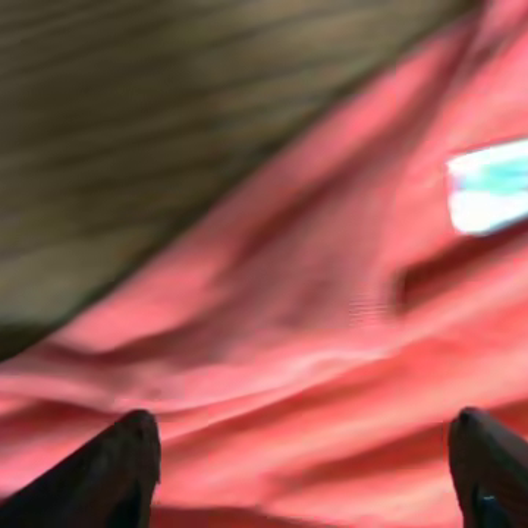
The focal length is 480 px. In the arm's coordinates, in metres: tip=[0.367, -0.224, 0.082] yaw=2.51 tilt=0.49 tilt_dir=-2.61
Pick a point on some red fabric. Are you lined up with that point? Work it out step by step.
Red fabric: pixel (326, 321)
Going straight down, the gripper lands at: (256, 353)
Gap right in the picture ≈ 0.027 m
Gap up in the picture ≈ 0.011 m
Picture right, in the arm's axes = (cos(yaw), sin(yaw)) = (cos(2.51), sin(2.51)) = (-0.807, 0.590)
Picture up, in the arm's axes = (-sin(yaw), cos(yaw)) = (-0.590, -0.807)
Move = gap right × picture right + gap up × picture up = 0.027 × (-0.807, 0.590) + 0.011 × (-0.590, -0.807) = (-0.028, 0.007) m
Target = tip + move = (0.367, -0.224) + (-0.028, 0.007) = (0.339, -0.217) m
Distance to move = √((-0.028)² + 0.007²) = 0.029 m
Lined up (within 0.02 m)? 0.029 ≥ 0.02, so no
